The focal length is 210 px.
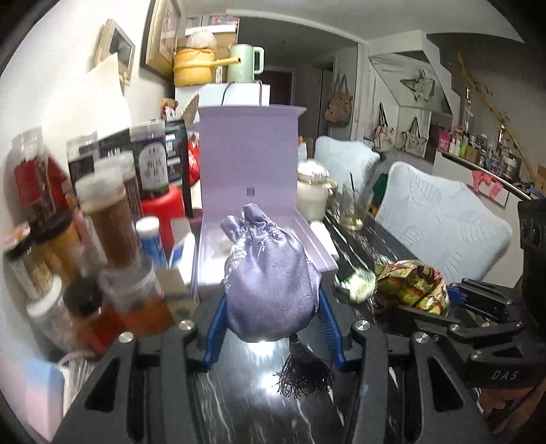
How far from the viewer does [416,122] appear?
1.854 meters

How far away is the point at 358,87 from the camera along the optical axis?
1571mm

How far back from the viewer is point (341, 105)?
1.925 meters

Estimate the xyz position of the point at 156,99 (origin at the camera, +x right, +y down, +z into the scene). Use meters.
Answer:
(-0.549, -0.620, 0.736)

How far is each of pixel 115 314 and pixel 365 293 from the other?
37.4 cm

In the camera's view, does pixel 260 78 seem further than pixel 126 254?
Yes

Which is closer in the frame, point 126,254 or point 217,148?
point 126,254

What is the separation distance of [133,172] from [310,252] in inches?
13.67

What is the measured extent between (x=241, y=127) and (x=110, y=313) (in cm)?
41.1

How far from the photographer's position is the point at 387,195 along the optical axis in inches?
23.01

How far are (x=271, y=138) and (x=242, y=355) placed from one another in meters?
0.413

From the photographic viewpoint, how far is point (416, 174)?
508mm

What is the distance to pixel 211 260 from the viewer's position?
0.398 meters

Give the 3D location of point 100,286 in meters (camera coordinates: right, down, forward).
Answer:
(-0.202, 0.065, 0.178)

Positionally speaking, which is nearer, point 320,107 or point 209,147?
point 209,147

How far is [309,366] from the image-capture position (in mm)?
97

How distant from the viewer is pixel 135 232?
0.694ft

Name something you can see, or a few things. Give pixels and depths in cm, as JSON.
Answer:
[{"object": "black marble table", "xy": [341, 403], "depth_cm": 17.7}, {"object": "packet", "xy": [413, 287], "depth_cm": 12.4}, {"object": "lilac satin drawstring pouch", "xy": [270, 283], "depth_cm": 9.5}]
